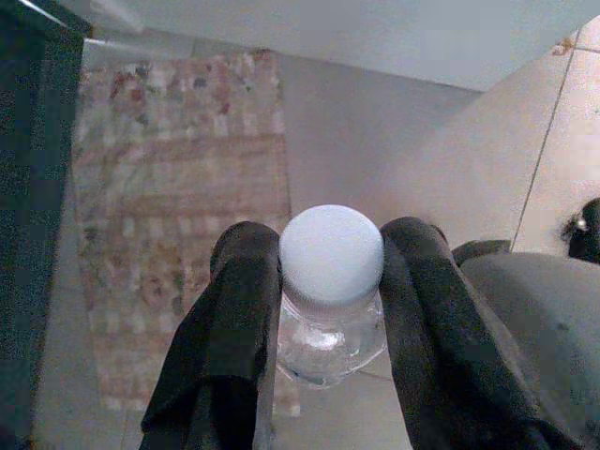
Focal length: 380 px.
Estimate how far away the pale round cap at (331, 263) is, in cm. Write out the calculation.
Physical size ≈ 2.7 cm
Endpoints: (331, 205), (331, 316)
Size in pixels = 316 − 205 = 111 px
Distance = focal length × physical size ÷ size in pixels = 380 × 2.7 ÷ 111 = 9.2 cm
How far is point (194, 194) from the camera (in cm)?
65.7
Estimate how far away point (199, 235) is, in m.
0.67
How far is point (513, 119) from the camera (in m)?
0.58
